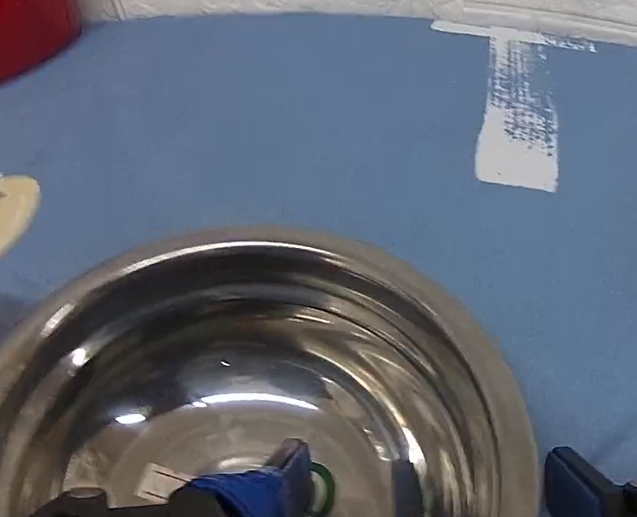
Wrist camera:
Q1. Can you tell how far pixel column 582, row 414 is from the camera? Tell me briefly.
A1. The depth of pixel column 582, row 414 is 0.18 m.

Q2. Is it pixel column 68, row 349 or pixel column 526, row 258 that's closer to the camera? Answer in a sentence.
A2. Of pixel column 68, row 349 and pixel column 526, row 258, the one in front from the camera's view is pixel column 68, row 349.

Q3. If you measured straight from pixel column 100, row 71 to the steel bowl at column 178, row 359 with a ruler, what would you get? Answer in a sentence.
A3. A straight line from pixel column 100, row 71 to the steel bowl at column 178, row 359 would be 0.33 m long.

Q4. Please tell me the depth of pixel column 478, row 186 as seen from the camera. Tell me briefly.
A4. The depth of pixel column 478, row 186 is 0.27 m.

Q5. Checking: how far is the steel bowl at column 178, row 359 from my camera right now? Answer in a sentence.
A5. The camera is separated from the steel bowl at column 178, row 359 by 0.17 m.

